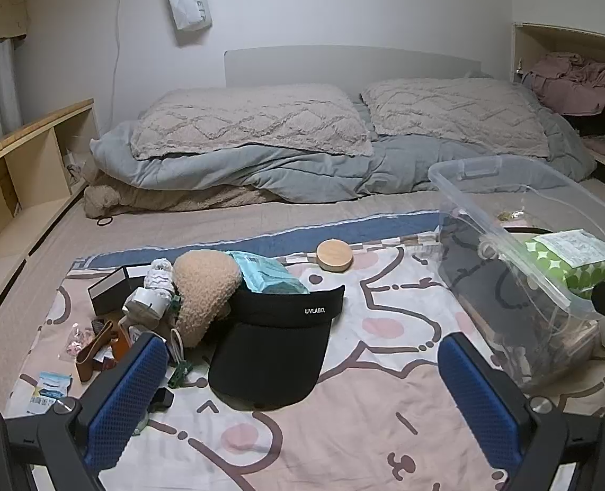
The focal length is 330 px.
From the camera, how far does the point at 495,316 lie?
406mm

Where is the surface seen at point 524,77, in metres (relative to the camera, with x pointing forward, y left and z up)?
(1.168, -1.095, 0.826)

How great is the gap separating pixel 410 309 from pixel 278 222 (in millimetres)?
390

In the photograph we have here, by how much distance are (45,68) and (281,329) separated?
1401 millimetres

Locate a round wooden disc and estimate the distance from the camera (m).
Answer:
(336, 255), 0.597 m

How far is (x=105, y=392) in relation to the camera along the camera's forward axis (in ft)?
0.234

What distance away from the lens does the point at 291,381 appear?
38.9 centimetres

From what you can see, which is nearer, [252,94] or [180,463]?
[180,463]

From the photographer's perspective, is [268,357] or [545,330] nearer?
[545,330]

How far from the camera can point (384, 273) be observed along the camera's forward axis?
57.8 cm

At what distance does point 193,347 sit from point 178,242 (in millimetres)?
312

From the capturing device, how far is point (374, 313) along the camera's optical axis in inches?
19.64

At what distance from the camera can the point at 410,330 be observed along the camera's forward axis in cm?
46.3

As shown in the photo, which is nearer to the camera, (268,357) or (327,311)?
(268,357)

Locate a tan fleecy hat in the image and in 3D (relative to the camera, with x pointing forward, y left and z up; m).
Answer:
(202, 293), at (0.407, 0.130, -0.063)

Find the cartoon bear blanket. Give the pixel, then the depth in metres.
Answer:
(303, 489), 0.274 metres

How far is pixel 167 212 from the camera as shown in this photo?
837mm

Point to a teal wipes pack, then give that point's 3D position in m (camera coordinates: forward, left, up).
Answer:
(268, 275), at (0.499, 0.052, -0.046)

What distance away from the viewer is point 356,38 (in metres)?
1.096

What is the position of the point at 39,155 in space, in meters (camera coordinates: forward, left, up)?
(0.772, 0.852, 0.291)

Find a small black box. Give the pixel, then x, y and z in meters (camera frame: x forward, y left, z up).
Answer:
(112,288), at (0.432, 0.288, -0.066)

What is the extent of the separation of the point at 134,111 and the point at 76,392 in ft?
3.614
